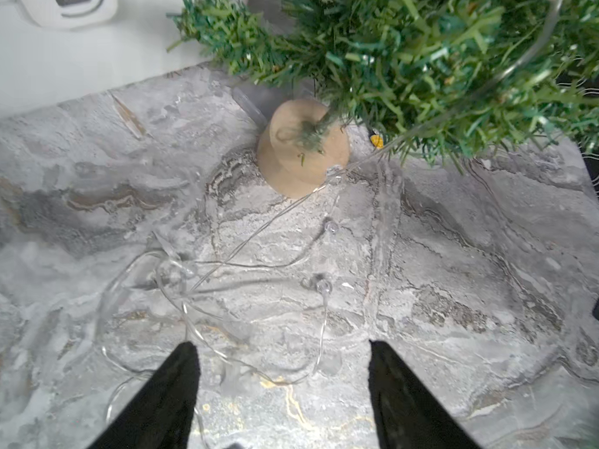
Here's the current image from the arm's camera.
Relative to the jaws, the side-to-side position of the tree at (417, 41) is 54 mm to the right.
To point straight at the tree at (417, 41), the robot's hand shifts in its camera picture up.
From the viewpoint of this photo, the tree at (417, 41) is 119 mm away.
